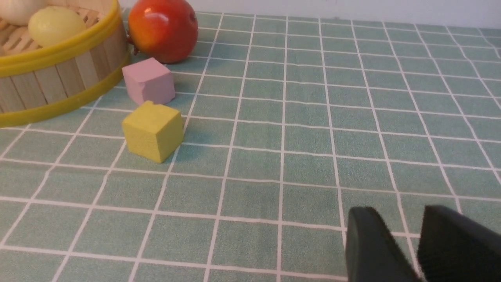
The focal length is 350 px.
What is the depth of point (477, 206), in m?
0.291
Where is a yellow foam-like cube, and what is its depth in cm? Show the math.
Location: (153, 131)
Opposite edges: (124, 119), (181, 142)
Size in the image = √((181 − 124)² + (142 − 119)²) = 61 px
Physical size ≈ 5.3 cm
Depth = focal length × physical size ÷ size in the image = 350 × 5.3 ÷ 61 = 30.4 cm
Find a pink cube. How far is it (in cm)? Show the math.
Location: (148, 80)
Opposite edges: (127, 89), (173, 76)
Size in the image = √((173 − 127)² + (89 − 76)²) = 48 px
Physical size ≈ 5.0 cm
Depth = focal length × physical size ÷ size in the image = 350 × 5.0 ÷ 48 = 36.5 cm
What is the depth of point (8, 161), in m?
0.304
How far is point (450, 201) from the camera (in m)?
0.294
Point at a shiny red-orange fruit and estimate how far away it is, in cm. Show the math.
Location: (163, 29)
Opposite edges: (128, 31), (198, 31)
Size in the image = 198 − 128 = 70 px
Physical size ≈ 7.6 cm
Depth = focal length × physical size ÷ size in the image = 350 × 7.6 ÷ 70 = 38.0 cm
